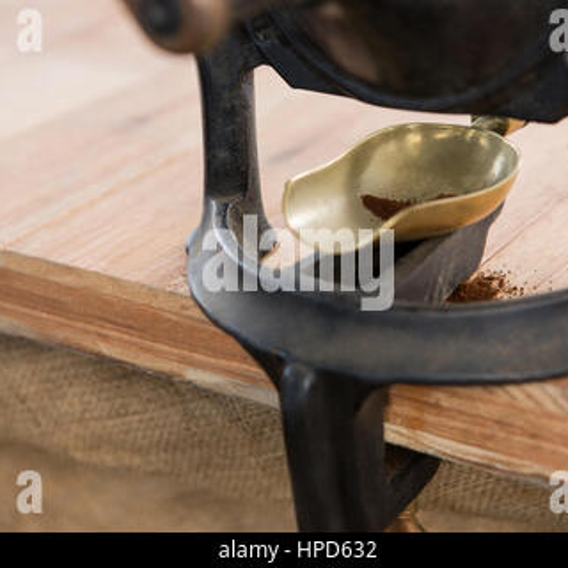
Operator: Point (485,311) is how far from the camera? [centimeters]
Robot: 62.4 cm.
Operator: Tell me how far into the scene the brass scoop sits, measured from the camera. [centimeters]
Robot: 68.6 cm.
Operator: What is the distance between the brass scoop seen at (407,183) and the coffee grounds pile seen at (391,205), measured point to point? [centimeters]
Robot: 1.4 cm.
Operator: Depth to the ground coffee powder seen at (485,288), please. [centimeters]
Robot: 70.0 cm.
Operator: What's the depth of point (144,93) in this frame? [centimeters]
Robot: 92.0 cm.
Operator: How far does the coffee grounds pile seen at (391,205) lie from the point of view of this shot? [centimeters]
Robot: 67.7 cm.
